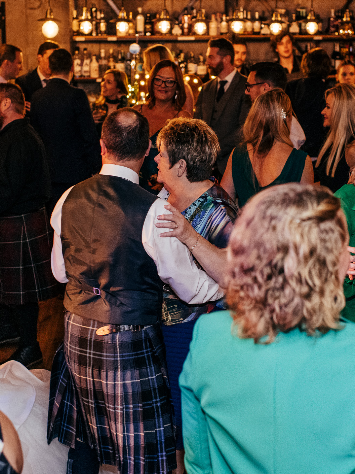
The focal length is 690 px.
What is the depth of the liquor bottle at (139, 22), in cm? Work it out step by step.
Edge pixels: (139, 7), (140, 35)
Actual span ≈ 34.9 cm
Span in the image = √((140 − 139)² + (35 − 7)²) = 28 px
Distance = focal length × actual span ÷ span in the image = 690 × 34.9 ÷ 28 = 860.0 cm
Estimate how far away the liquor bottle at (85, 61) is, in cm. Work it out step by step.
Edge pixels: (86, 48), (85, 78)
Actual span ≈ 37.7 cm
Span in the image = √((86 − 85)² + (78 − 48)²) = 30 px
Distance = focal length × actual span ÷ span in the image = 690 × 37.7 ÷ 30 = 867.1 cm
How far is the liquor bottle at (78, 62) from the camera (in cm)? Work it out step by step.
Edge pixels: (78, 47), (77, 77)
Actual span ≈ 38.1 cm
Span in the image = √((78 − 77)² + (77 − 47)²) = 30 px
Distance = focal length × actual span ÷ span in the image = 690 × 38.1 ÷ 30 = 876.3 cm
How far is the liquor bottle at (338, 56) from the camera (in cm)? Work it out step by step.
Edge pixels: (336, 42), (334, 71)
Actual span ≈ 36.4 cm
Span in the image = √((336 − 334)² + (71 − 42)²) = 29 px
Distance = focal length × actual span ÷ span in the image = 690 × 36.4 ÷ 29 = 866.1 cm
